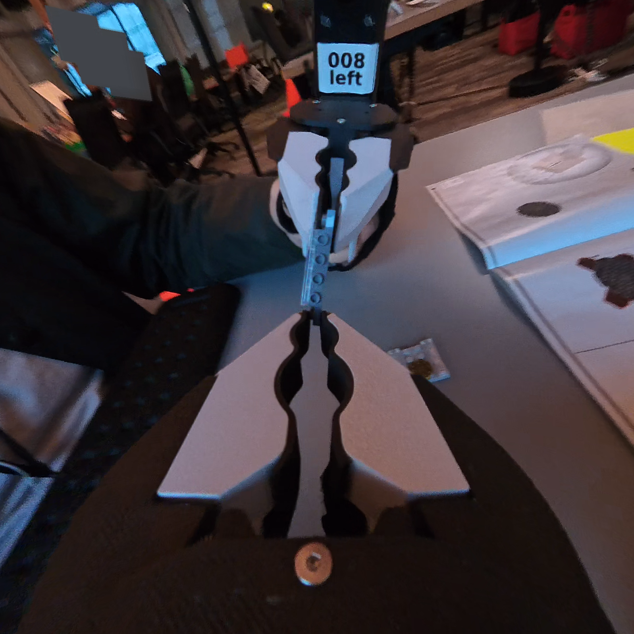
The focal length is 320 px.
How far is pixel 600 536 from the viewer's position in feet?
0.422

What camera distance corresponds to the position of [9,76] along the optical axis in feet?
15.137

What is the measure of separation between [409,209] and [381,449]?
364mm

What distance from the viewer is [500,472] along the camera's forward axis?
65 mm

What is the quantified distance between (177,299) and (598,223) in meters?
0.392

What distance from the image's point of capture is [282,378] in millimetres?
95

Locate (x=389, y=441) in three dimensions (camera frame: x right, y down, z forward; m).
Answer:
(0.017, 0.030, 0.073)

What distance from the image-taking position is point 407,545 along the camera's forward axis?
0.049m

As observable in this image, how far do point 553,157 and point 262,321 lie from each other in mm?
369

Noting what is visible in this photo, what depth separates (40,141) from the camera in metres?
0.323

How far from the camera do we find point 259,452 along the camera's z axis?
0.070 m

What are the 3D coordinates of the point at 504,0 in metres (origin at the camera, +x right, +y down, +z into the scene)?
(2.180, -3.626, 4.018)

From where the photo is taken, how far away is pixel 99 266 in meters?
0.366

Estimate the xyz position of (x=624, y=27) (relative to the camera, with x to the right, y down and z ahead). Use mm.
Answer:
(2374, -2203, 2646)

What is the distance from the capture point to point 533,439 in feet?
0.539

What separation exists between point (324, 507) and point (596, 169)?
398 millimetres

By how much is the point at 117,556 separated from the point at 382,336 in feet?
0.721

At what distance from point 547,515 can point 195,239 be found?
37.6 cm
